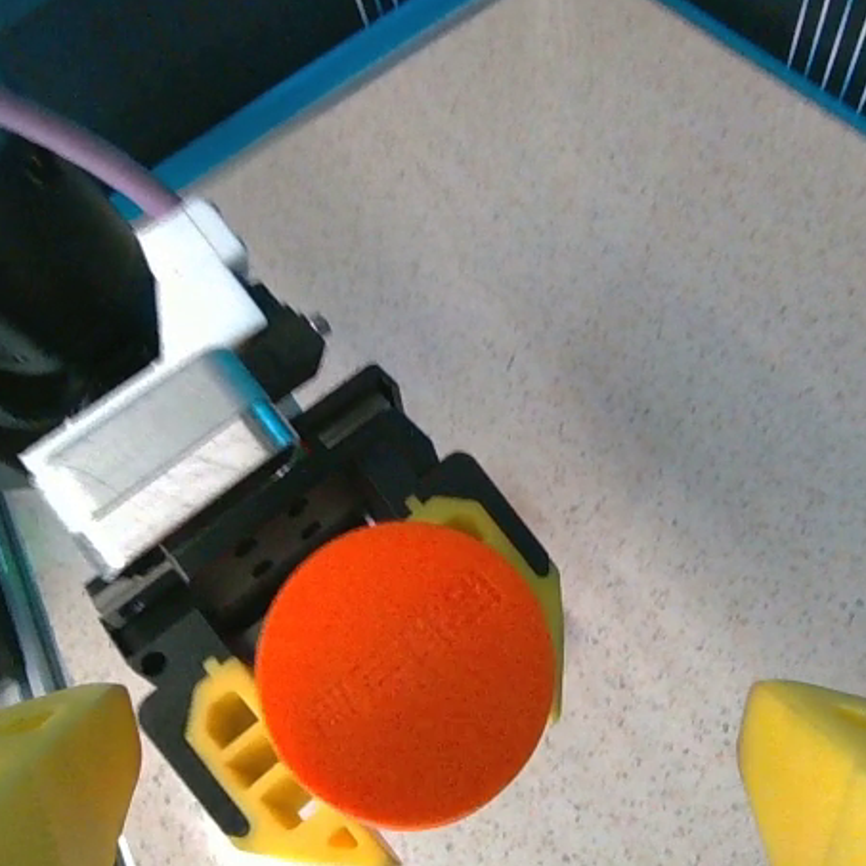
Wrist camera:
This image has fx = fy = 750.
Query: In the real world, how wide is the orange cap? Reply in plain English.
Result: It measures about 48 mm.
